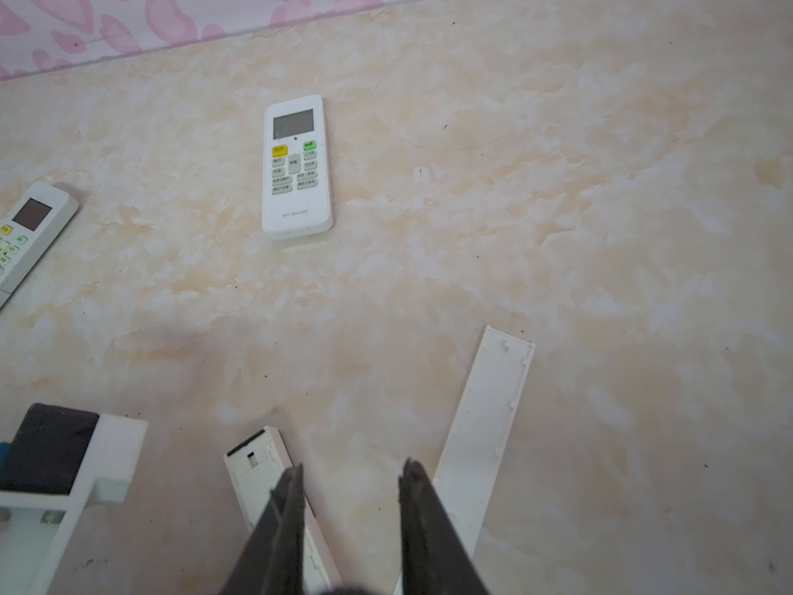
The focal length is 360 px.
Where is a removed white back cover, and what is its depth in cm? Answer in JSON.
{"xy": [488, 406], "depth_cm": 20.8}
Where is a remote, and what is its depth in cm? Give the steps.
Pixel: (295, 174)
Edge pixels: (263, 170), (327, 165)
Size in the image = √((327 - 263)² + (170 - 165)²) = 64 px
Real size ≈ 5.5 cm
Depth = focal length × real size / size in the image = 360 × 5.5 / 64 = 30.9 cm
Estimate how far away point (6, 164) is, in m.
0.397
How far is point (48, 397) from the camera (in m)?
0.268
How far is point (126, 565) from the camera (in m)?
0.212
